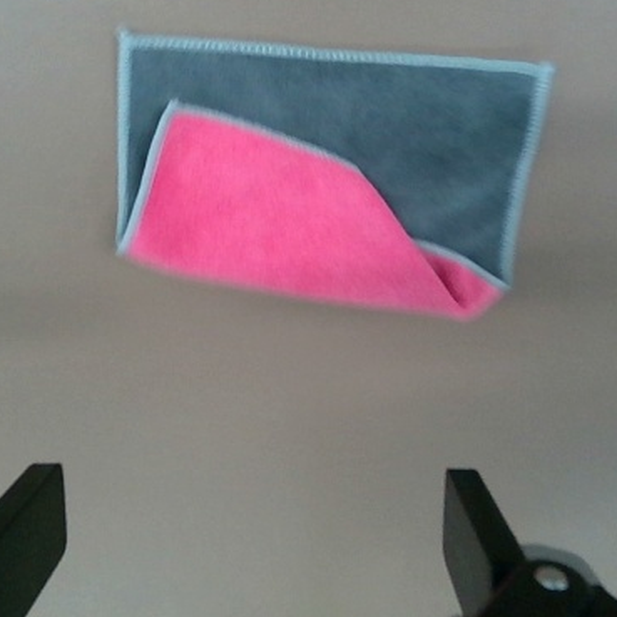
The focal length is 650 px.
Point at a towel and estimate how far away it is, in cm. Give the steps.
Location: (331, 176)
Endpoints: (120, 160), (523, 193)
Size in the image = sqrt((523 - 120)^2 + (193 - 160)^2) = 404 px
True size: about 24.1 cm
Depth = focal length * true size / size in the image = 650 * 24.1 / 404 = 38.8 cm
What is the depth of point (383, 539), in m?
0.467
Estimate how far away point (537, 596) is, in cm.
9.9
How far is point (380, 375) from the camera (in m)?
0.426
